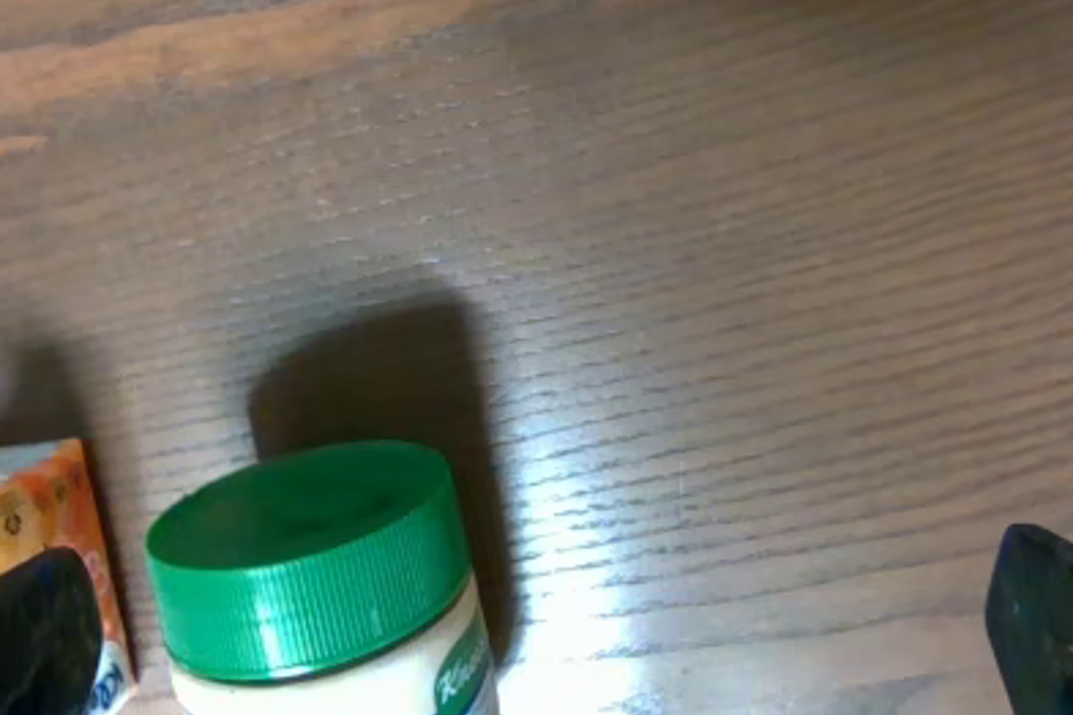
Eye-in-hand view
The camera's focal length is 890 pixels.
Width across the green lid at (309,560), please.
0.06 metres
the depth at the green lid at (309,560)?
0.16 metres
